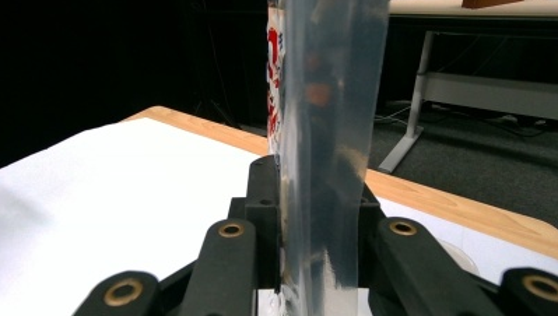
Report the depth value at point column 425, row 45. 139.3 centimetres.
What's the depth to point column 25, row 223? 40.3 centimetres.
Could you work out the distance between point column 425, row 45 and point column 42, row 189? 150.2 centimetres.
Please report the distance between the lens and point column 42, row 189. 46.4 centimetres.
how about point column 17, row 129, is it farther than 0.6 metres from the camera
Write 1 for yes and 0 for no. 1
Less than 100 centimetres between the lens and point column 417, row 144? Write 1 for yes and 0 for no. 0
